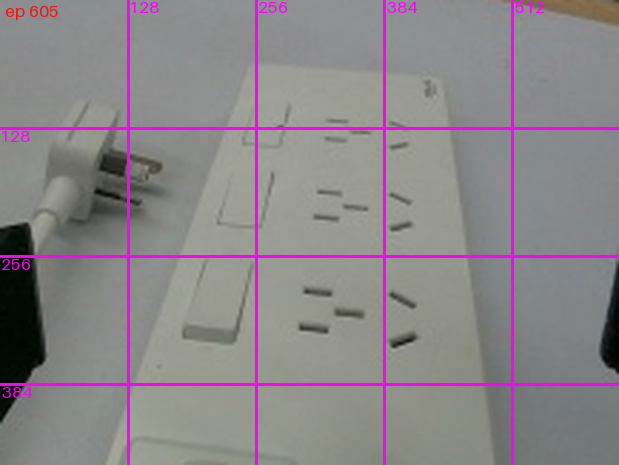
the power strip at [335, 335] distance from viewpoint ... 0.164 meters
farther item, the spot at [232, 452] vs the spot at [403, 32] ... The spot at [403, 32]
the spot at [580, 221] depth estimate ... 0.241 meters
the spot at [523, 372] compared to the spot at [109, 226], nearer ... The spot at [523, 372]
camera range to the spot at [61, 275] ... 0.205 meters
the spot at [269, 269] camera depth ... 0.179 meters
